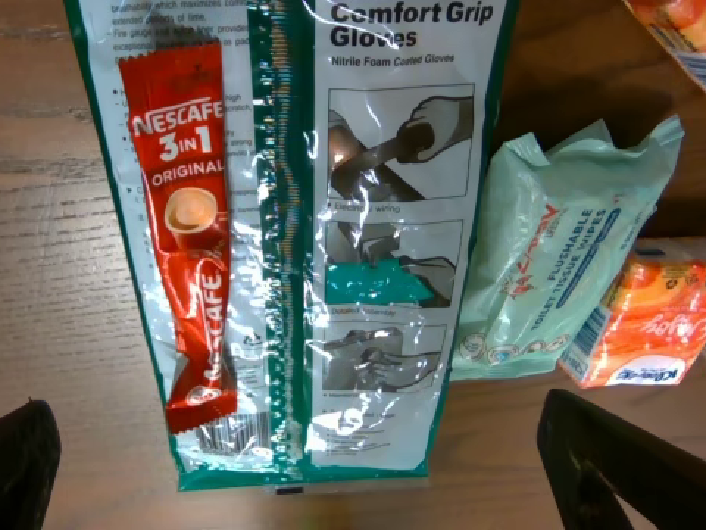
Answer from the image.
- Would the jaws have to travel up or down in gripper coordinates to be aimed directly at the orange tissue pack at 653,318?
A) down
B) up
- A) down
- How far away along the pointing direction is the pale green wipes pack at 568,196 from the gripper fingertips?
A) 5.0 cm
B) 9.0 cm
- B) 9.0 cm
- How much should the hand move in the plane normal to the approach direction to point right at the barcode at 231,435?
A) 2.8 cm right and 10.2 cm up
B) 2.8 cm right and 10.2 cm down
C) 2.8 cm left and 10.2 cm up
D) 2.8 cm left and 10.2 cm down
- D) 2.8 cm left and 10.2 cm down
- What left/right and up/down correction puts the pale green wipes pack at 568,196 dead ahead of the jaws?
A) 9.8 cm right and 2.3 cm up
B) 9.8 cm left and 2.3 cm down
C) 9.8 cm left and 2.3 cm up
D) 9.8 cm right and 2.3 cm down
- A) 9.8 cm right and 2.3 cm up
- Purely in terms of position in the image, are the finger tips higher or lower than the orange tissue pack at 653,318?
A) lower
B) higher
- A) lower
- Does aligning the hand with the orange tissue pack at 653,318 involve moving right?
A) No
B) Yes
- B) Yes
